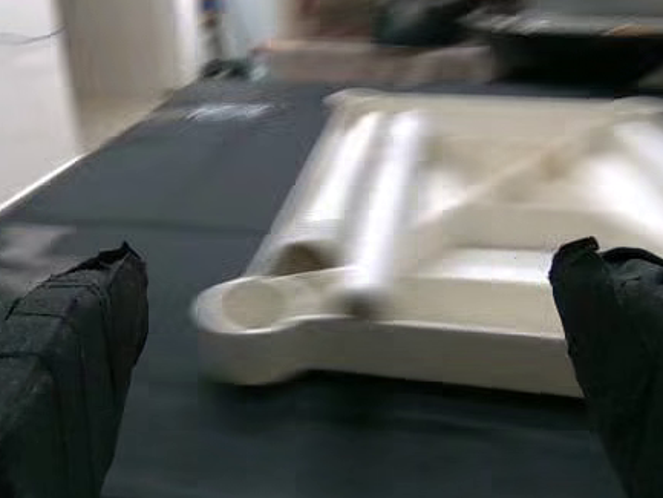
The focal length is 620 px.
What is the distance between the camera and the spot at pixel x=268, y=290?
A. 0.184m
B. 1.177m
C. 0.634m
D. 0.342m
D.
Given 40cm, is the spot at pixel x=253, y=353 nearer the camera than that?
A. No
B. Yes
B.
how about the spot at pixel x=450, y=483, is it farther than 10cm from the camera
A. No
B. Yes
B.
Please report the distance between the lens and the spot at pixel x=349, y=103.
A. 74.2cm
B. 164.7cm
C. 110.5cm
A.
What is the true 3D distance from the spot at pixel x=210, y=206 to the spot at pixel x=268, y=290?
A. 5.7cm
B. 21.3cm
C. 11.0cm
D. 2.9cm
B.
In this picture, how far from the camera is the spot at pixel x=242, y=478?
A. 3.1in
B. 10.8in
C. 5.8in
B.
